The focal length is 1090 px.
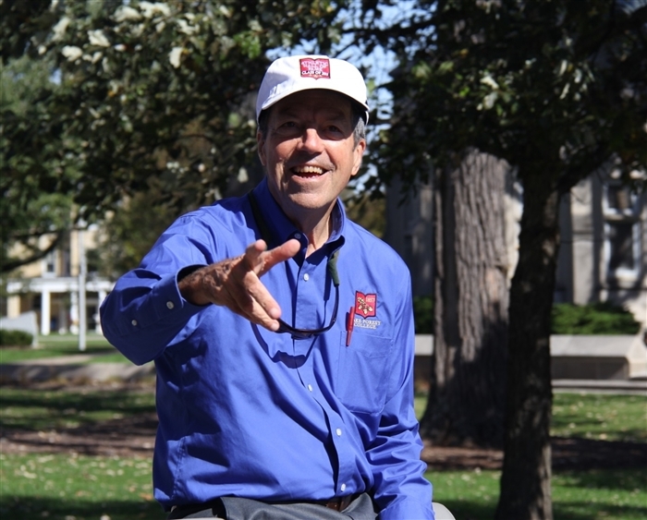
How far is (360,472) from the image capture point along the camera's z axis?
3.02m

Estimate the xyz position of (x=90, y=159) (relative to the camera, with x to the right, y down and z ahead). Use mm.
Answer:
(-1683, -727, 7867)

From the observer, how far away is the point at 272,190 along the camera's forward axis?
2994mm

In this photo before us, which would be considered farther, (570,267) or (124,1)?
(570,267)

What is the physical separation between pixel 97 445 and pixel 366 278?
1147 cm

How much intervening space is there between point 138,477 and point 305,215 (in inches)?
337

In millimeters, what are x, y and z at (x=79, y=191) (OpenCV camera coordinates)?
(-1833, -515, 8211)

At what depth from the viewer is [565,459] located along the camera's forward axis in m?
12.3

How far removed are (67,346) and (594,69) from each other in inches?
1671

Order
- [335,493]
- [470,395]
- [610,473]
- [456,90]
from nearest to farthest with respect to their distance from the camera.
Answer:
[335,493] → [456,90] → [610,473] → [470,395]

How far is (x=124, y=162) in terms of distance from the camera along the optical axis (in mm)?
7867

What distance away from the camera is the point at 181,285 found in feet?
7.97

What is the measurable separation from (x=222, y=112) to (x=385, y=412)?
5.03 m

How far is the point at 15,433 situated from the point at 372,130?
962 centimetres

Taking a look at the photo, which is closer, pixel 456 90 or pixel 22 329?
pixel 456 90

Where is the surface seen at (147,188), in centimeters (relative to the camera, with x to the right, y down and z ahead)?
(-130, -53, 807)

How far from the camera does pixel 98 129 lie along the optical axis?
7.44m

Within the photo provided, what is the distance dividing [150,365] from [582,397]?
37.4 feet

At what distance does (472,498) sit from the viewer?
31.7ft

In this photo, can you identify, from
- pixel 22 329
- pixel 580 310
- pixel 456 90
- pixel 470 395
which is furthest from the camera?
pixel 22 329

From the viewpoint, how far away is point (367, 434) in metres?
3.06

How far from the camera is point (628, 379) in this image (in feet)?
71.5

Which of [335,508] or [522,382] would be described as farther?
[522,382]
